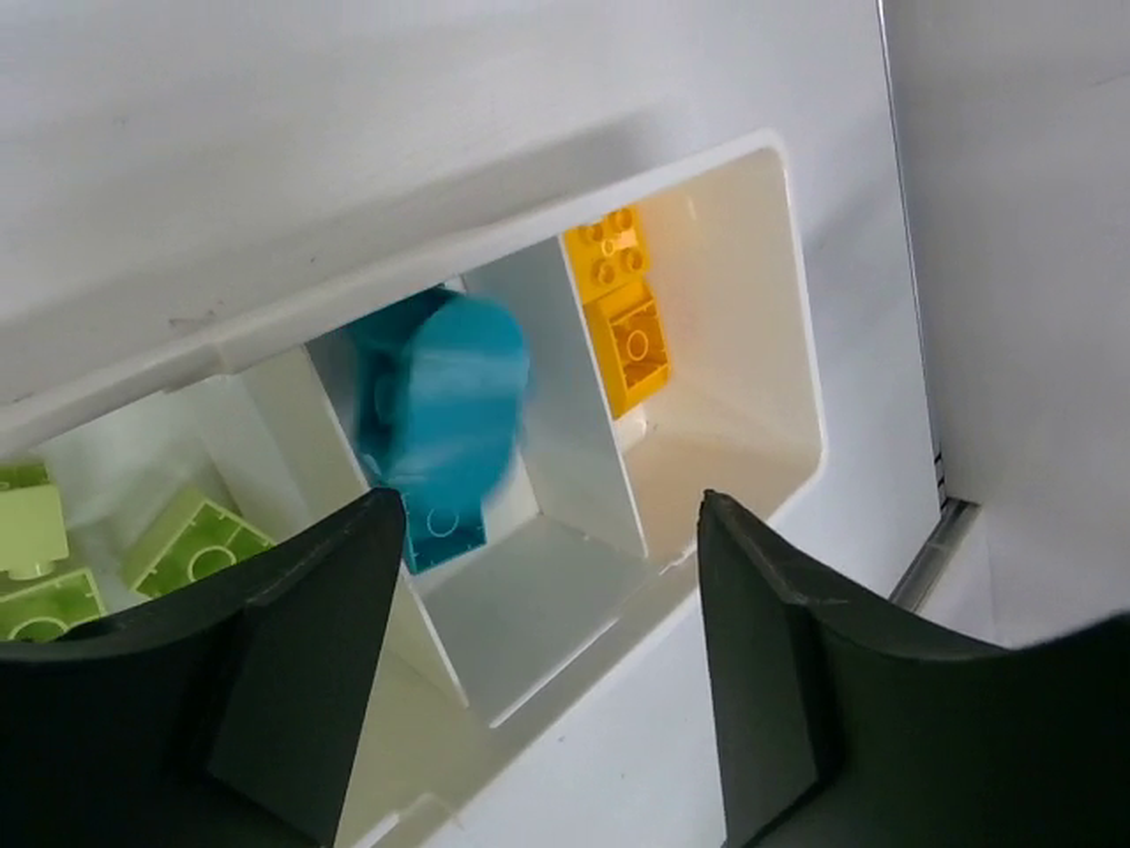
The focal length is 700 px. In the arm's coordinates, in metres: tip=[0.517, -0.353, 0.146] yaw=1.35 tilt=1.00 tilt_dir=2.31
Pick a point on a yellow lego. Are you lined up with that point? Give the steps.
Yellow lego: pixel (606, 251)
Going straight down, the gripper lands at: (315, 444)
Gap right in the image: about 0.096 m
Gap up in the image: about 0.070 m
Image right, in the arm's axes = (cos(yaw), sin(yaw)) = (cos(1.35), sin(1.35)) = (0.219, 0.976)
Image up, in the arm's axes = (-sin(yaw), cos(yaw)) = (-0.976, 0.219)
Move = gap right * image right + gap up * image up = 0.096 * (0.219, 0.976) + 0.070 * (-0.976, 0.219) = (-0.047, 0.109) m
Target = tip + move = (0.517, -0.353) + (-0.047, 0.109) = (0.470, -0.244) m
Distance to move = sqrt((-0.047)^2 + 0.109^2) = 0.119 m
Lined up (within 0.02 m)? 0.119 >= 0.02, so no
